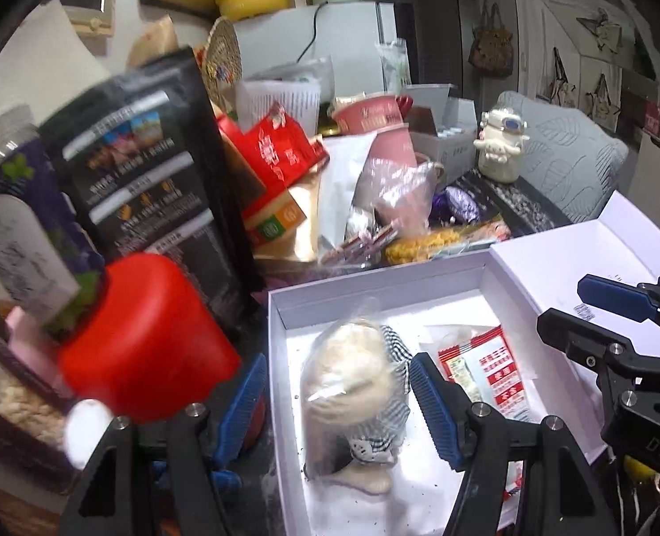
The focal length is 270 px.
Are the camera and point (x=337, y=268) separated by more than 15 cm?
A: No
B: Yes
-> B
farther from camera: point (x=304, y=290) than point (x=397, y=353)?
A: Yes
B: No
-> A
Is point (x=463, y=95) nearer the camera than point (x=561, y=221) is?
A: Yes
B: No
-> B
between point (x=115, y=232) and point (x=534, y=425) which is further from camera
A: point (x=534, y=425)
B: point (x=115, y=232)
-> B
